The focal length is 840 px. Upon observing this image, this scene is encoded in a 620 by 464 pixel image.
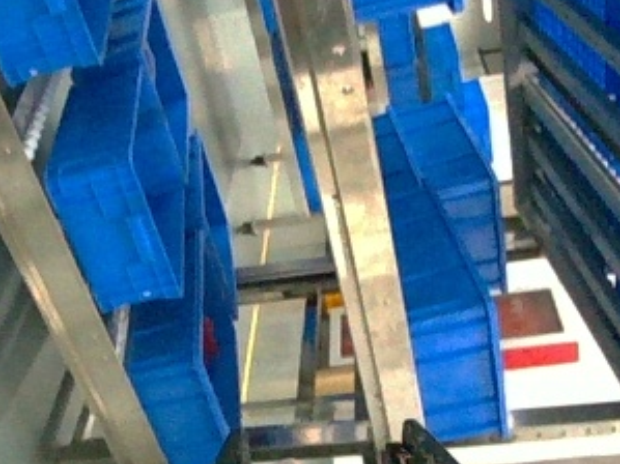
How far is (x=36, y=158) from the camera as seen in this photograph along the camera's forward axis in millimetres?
1259

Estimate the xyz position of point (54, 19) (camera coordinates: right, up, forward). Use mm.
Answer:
(-357, 300, 1146)

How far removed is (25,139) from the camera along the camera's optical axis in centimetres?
123.2

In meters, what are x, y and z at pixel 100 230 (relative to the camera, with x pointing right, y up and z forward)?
(-0.351, 0.002, 1.378)

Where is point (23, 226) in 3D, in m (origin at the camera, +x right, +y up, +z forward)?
(-0.459, 0.008, 1.304)

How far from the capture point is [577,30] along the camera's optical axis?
5.708 ft

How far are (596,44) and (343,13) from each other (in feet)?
2.960

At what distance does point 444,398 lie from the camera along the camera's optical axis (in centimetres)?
167.8

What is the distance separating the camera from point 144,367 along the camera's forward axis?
5.414 ft

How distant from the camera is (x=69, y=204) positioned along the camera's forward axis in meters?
1.340

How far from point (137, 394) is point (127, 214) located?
0.460 metres

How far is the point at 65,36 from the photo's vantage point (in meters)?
1.184

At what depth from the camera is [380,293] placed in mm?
1255

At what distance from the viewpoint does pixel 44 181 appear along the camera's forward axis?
4.177ft
